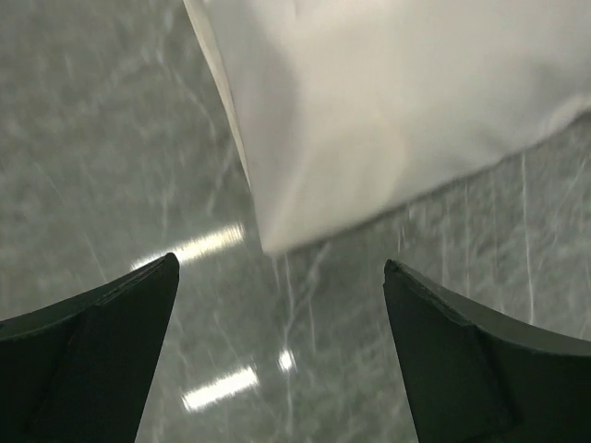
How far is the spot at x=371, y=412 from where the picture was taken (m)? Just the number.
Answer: 0.38
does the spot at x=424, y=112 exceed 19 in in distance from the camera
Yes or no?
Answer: no
